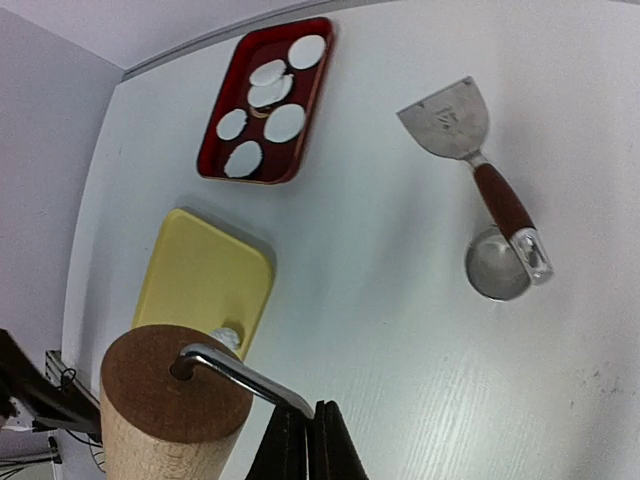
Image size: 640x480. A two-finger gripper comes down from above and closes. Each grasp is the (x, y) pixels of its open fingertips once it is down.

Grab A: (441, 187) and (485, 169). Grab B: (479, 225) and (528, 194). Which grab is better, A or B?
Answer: B

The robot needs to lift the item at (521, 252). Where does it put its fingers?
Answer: [[484, 232], [535, 207]]

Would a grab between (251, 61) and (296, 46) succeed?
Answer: No

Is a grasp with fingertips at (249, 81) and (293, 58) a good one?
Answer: No

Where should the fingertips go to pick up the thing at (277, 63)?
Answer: [[257, 114], [285, 60]]

